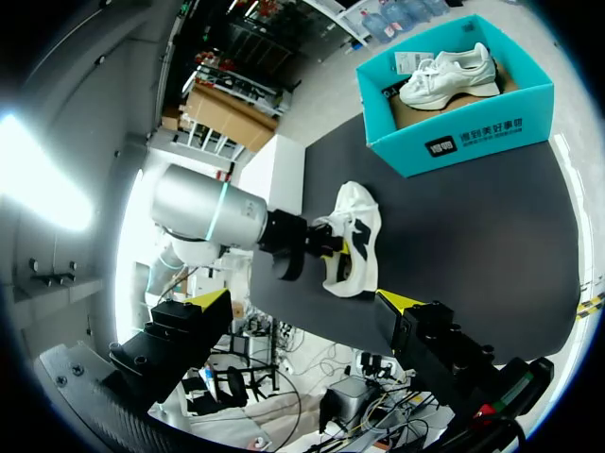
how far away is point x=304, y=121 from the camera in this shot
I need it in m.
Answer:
Estimated at 2.491 m.
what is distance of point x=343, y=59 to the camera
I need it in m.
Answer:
It's roughly 2.105 m from the lens.
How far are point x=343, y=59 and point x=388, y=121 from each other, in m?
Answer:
About 2.671 m.
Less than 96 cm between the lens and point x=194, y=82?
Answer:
no
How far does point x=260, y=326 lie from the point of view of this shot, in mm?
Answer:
2034 mm from the camera.
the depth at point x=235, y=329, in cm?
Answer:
Estimated at 217.7 cm.
